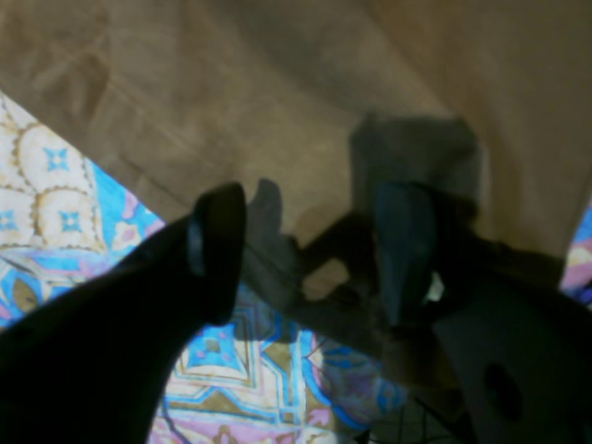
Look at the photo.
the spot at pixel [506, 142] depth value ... 11.5 centimetres
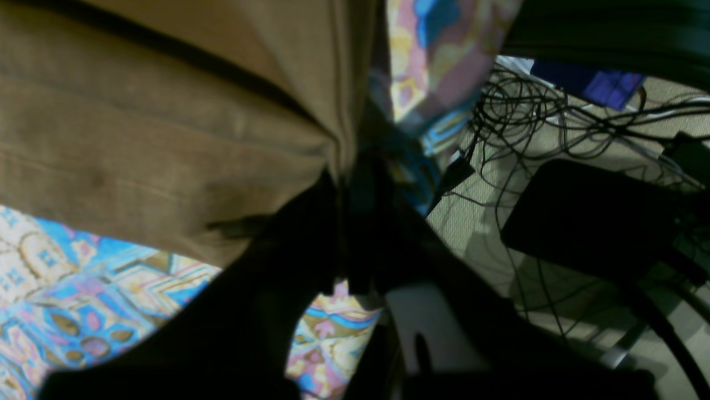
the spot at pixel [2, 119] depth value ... 11.9 centimetres
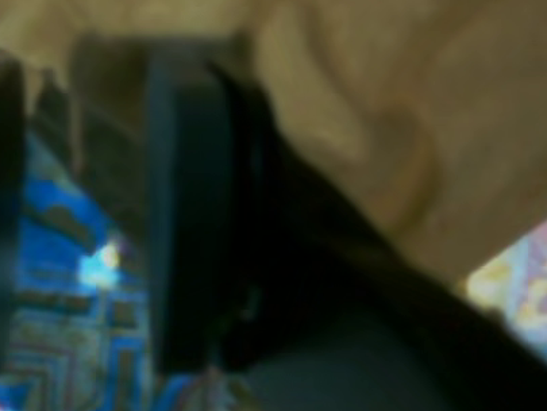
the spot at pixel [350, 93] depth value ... 17.3 centimetres
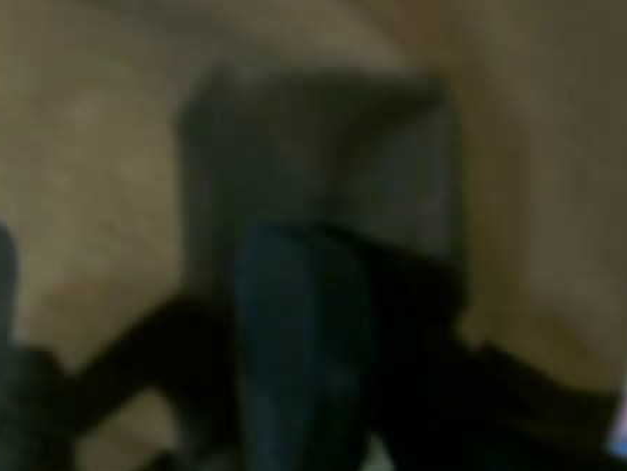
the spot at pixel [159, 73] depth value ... 13.5 centimetres
